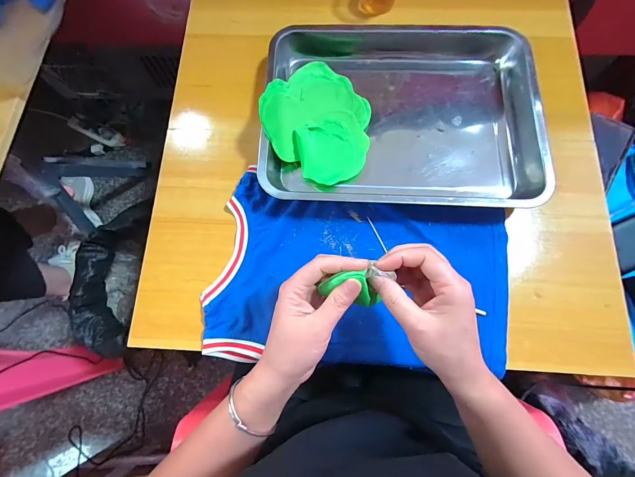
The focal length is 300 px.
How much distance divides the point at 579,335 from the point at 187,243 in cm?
49.8

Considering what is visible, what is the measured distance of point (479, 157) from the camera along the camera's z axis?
0.418 m

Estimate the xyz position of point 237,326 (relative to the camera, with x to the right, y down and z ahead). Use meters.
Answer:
(-0.096, 0.106, 0.357)

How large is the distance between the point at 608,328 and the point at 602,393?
0.636 m

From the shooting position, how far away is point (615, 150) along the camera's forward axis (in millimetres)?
541

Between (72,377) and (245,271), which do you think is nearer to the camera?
(245,271)

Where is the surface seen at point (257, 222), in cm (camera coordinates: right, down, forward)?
(-7.8, -2.2, 39.0)

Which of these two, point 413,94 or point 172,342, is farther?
point 413,94

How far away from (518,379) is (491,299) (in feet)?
1.144

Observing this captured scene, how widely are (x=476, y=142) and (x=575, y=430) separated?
1.583 feet

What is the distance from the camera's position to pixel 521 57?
44.1 cm

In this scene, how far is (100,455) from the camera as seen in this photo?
2.534ft

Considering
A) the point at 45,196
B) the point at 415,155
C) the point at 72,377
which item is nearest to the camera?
the point at 415,155

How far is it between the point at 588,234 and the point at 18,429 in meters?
1.370

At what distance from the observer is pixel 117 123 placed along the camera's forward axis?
1.053 metres

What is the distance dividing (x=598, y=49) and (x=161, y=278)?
1785mm

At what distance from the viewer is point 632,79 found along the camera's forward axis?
110.4 centimetres

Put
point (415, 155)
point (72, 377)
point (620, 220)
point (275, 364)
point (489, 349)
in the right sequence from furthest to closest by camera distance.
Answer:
point (72, 377)
point (620, 220)
point (415, 155)
point (489, 349)
point (275, 364)

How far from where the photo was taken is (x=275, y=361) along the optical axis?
0.245m

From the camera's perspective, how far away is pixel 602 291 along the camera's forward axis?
0.368 metres

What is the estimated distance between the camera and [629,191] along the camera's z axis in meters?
0.522

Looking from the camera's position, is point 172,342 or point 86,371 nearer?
point 172,342

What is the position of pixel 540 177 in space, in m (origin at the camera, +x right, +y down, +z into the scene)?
(0.278, -0.075, 0.371)
